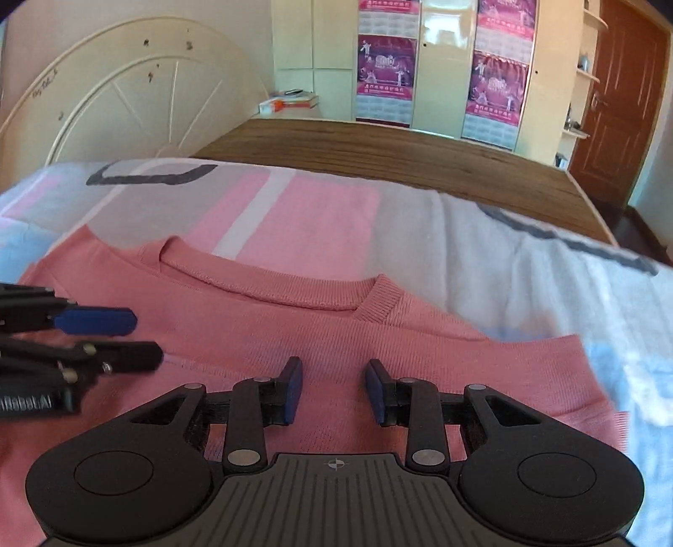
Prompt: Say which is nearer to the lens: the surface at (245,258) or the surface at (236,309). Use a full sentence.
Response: Checking the surface at (245,258) against the surface at (236,309), the one with less depth is the surface at (236,309).

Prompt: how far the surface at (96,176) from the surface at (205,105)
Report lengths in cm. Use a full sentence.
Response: A straight line from the surface at (96,176) to the surface at (205,105) would be 124.6 centimeters long.

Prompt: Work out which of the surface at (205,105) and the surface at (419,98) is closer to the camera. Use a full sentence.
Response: Of the surface at (419,98) and the surface at (205,105), the one nearer the lens is the surface at (205,105).

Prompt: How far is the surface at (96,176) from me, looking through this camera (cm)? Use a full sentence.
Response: The estimated depth of the surface at (96,176) from the camera is 39.9 centimeters.

